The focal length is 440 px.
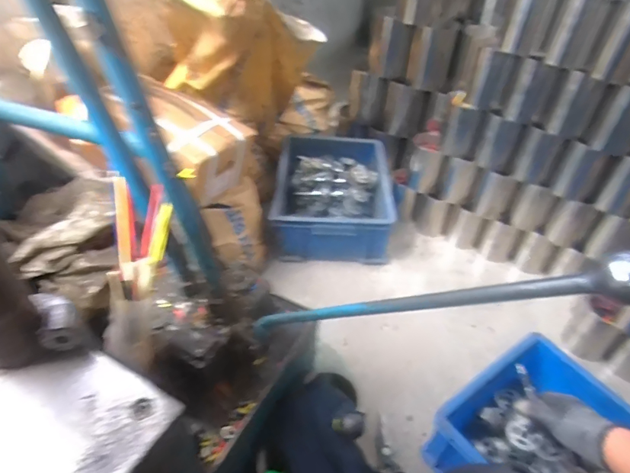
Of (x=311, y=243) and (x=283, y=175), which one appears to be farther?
(x=283, y=175)

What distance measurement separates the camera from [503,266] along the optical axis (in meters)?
1.12

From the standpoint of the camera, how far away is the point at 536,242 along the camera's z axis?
1.08 meters

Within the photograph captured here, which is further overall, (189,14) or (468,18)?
(468,18)

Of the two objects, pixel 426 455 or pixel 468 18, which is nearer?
pixel 426 455

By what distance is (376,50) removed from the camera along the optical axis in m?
1.21

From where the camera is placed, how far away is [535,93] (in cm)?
89.1

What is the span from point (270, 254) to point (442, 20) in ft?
2.40

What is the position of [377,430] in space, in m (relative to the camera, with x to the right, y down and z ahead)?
(0.115, 0.358, 0.816)

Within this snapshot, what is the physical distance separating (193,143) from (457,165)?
2.029 feet

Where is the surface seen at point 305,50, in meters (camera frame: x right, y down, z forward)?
(-0.021, -0.427, 1.017)

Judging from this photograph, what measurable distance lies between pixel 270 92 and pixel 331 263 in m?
0.45

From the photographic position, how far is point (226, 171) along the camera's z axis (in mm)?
982

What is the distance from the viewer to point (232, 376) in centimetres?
60.8

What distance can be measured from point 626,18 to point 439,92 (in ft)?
1.62

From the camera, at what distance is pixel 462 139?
103.0 cm

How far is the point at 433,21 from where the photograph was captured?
3.633 feet

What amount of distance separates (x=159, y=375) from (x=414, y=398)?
0.51 m

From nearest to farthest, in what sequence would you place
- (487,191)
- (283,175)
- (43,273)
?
1. (43,273)
2. (487,191)
3. (283,175)

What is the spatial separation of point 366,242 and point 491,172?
333 millimetres

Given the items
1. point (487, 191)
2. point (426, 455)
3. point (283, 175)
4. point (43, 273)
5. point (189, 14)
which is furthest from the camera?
point (283, 175)

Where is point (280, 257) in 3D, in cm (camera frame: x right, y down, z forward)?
(-8.6, 5.2, 110.9)

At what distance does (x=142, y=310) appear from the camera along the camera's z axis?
498 mm
